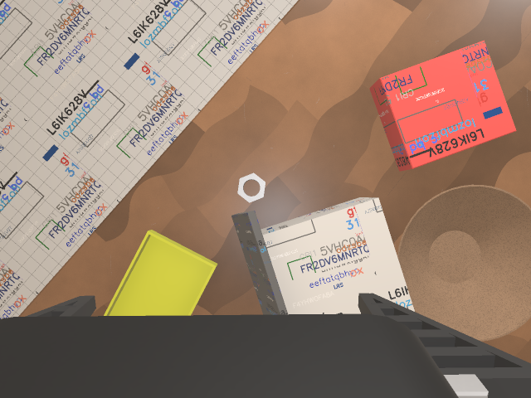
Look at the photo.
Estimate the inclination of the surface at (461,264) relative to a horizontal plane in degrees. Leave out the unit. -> 0
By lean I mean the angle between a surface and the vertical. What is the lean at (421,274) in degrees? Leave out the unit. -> 52
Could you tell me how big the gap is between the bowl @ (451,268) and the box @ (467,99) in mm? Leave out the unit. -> 29
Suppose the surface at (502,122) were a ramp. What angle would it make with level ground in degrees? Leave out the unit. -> 0
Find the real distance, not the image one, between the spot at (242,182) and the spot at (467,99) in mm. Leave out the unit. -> 223
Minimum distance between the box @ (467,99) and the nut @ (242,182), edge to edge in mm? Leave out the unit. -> 131
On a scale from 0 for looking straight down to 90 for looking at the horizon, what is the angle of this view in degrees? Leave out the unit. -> 1
